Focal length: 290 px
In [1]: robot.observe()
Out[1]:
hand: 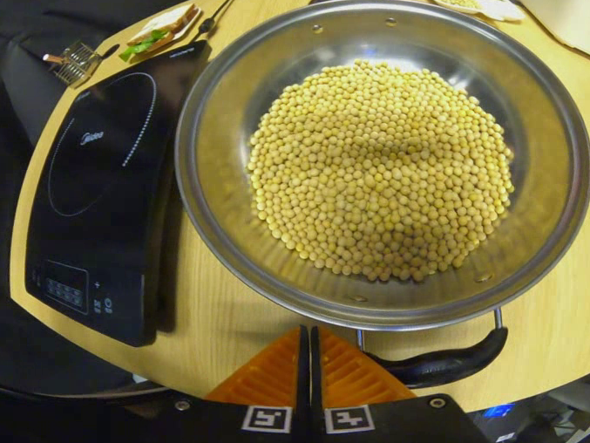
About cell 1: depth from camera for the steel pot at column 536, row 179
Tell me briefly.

The depth is 5.3in.

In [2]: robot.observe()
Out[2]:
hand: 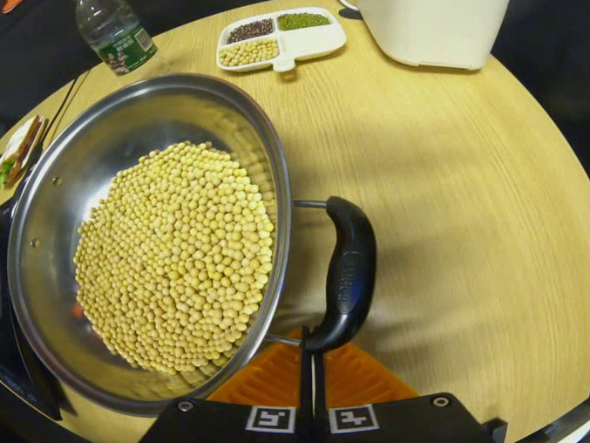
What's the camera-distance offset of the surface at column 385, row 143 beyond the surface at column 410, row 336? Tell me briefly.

2.1in behind.

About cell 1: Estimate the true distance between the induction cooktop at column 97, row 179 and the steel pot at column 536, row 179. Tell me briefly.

About 14.1in apart.

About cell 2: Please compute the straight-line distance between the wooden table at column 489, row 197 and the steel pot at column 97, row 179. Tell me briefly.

About 13.5in.

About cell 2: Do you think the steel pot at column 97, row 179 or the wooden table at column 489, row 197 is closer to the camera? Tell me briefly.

The wooden table, I think.

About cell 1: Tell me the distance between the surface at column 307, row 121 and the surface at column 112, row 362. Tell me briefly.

Estimated: 13.4in.

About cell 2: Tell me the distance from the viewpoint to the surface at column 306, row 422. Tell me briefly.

The camera is 2.6in from the surface at column 306, row 422.

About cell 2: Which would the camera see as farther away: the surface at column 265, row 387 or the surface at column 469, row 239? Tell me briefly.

The surface at column 469, row 239 is more distant.

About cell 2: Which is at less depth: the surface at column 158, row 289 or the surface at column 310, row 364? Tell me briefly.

That's the surface at column 310, row 364.

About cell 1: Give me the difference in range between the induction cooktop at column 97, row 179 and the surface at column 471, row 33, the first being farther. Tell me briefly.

The induction cooktop at column 97, row 179 is 2.9in farther back.

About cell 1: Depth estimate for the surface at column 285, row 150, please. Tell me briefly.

It's 8.1in away.

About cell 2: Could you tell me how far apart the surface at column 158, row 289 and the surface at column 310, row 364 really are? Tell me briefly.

I get 5.2in.

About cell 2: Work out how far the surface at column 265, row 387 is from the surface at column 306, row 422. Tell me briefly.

Straight line: 1.0in.

